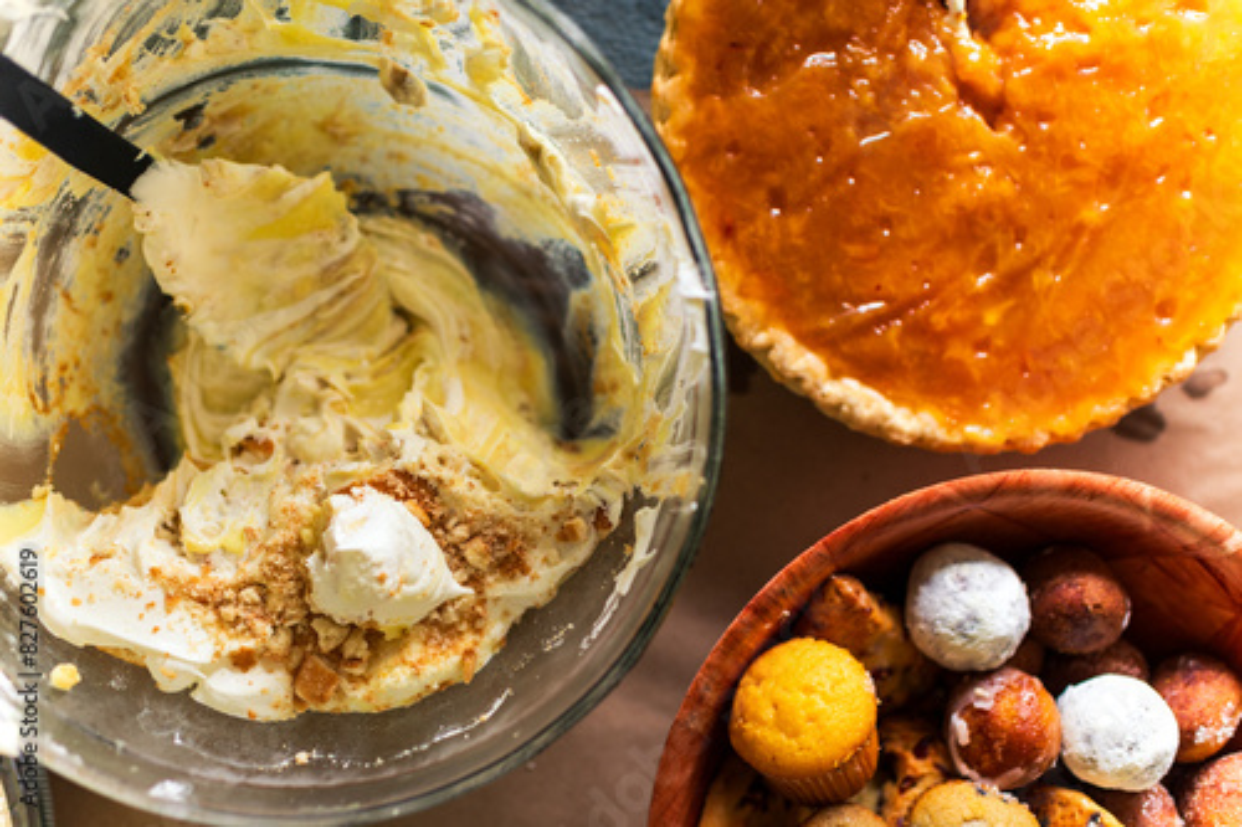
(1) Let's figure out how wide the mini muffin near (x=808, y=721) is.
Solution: 4.2 centimeters
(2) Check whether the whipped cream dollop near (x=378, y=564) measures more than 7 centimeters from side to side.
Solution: no
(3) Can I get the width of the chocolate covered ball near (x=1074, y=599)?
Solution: 3.0 centimeters
